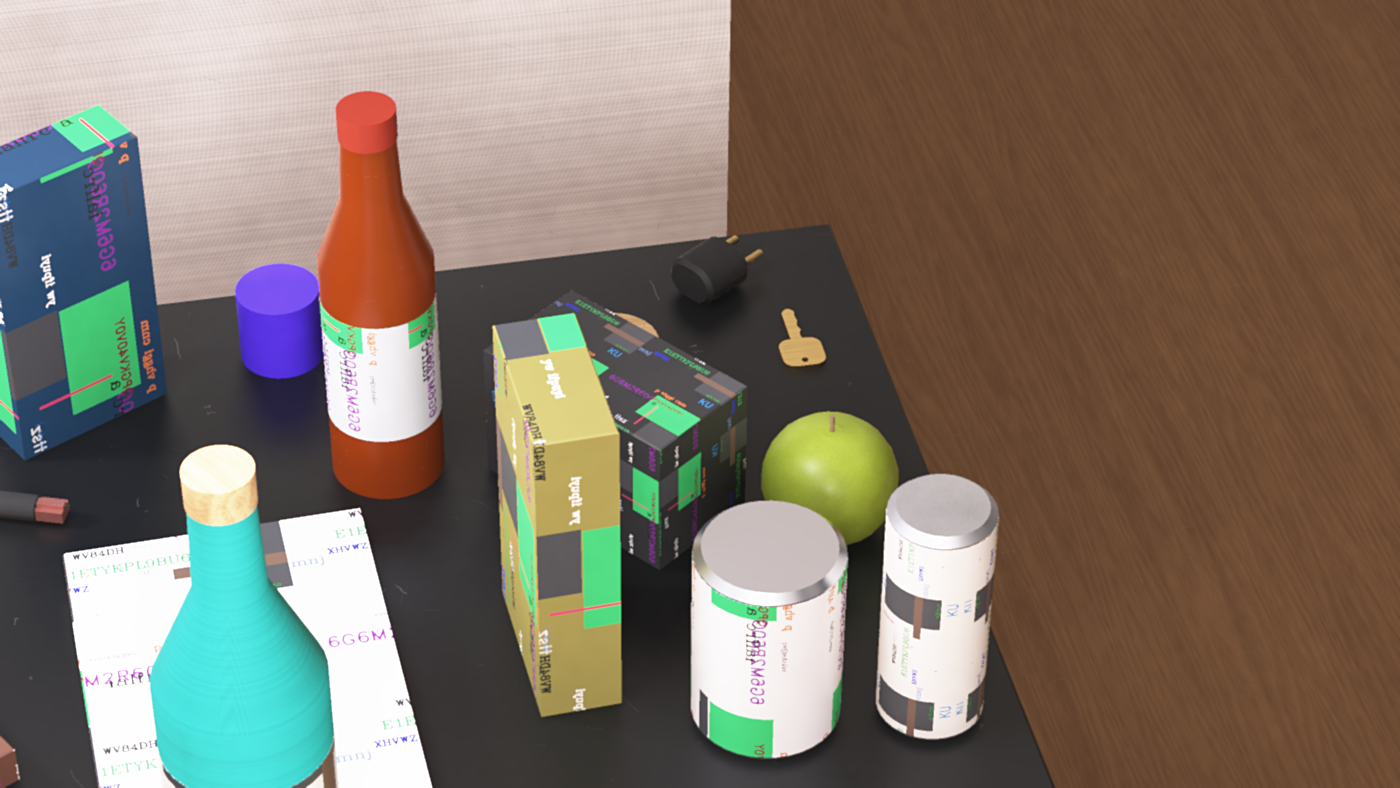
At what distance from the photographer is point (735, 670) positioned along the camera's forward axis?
1.646 meters

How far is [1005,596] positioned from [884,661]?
1.329m

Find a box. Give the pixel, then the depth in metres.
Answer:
[559, 513], 1.623 metres

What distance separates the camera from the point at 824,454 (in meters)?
1.764

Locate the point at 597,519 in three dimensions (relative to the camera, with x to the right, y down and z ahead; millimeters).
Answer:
(-49, 59, 1631)

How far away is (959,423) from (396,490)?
4.609 feet

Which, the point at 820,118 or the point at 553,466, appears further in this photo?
the point at 820,118

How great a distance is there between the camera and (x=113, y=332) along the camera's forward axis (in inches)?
72.66

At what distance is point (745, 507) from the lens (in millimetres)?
1661

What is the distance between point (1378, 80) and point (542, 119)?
153.2cm

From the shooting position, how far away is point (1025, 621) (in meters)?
2.970

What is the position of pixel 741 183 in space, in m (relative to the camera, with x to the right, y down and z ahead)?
(0.042, -0.211, 3.461)

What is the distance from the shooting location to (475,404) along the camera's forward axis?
1892 mm

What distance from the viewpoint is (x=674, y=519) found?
5.831ft

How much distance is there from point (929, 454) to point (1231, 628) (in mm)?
337

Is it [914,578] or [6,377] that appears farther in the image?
[6,377]

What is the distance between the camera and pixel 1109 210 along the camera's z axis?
11.256ft

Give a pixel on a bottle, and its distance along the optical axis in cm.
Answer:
(238,653), 142.2 cm
